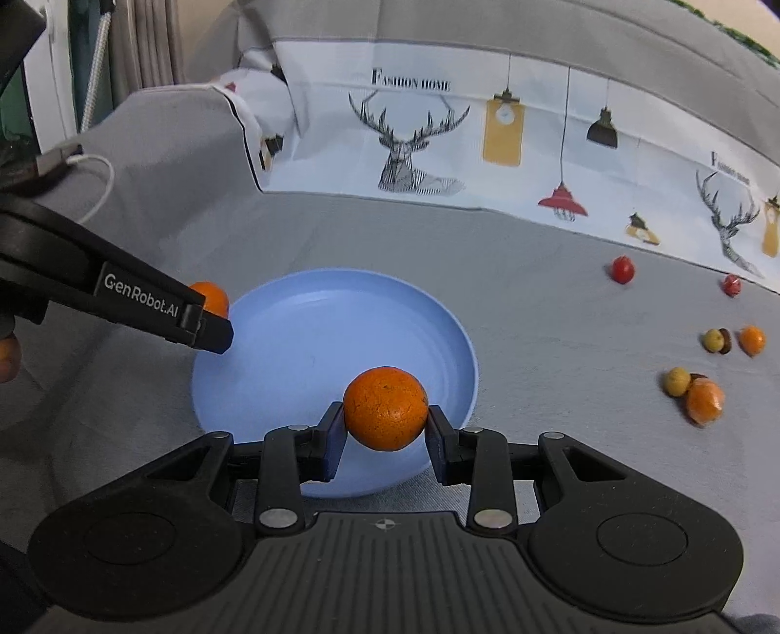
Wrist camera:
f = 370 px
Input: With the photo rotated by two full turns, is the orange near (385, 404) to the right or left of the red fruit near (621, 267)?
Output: left
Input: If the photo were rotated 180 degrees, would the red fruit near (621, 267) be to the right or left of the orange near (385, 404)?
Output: left
